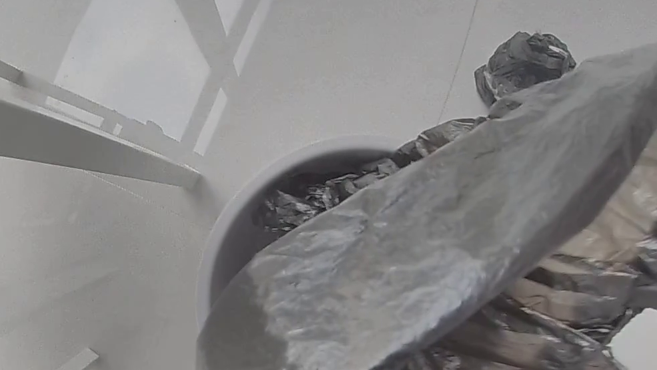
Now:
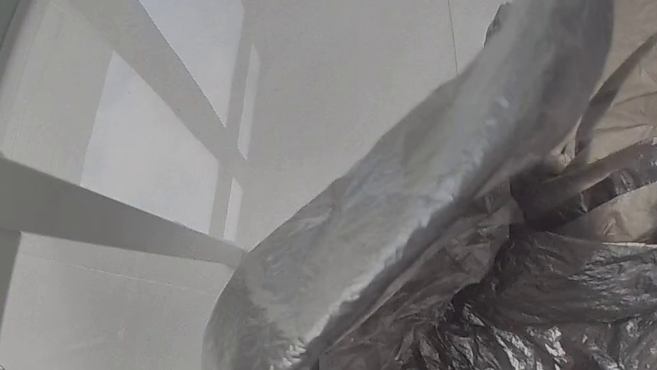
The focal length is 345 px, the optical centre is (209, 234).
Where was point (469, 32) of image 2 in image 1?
[490, 37]
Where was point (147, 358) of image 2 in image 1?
[92, 248]
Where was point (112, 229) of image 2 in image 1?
[77, 146]
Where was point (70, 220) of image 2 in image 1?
[39, 138]
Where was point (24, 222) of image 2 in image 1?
out of view
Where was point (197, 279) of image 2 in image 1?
[154, 186]
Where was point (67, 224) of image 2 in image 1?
[36, 141]
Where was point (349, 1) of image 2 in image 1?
out of view
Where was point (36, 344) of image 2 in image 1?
out of view
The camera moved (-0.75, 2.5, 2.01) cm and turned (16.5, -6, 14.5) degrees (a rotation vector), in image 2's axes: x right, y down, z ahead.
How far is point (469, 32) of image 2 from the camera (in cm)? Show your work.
In image 1: (490, 37)
Lens distortion: too large to triangulate
Depth ≈ 38.3 cm
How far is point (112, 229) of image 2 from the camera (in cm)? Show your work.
In image 1: (77, 146)
Lens distortion: too large to triangulate
Depth ≈ 17.3 cm
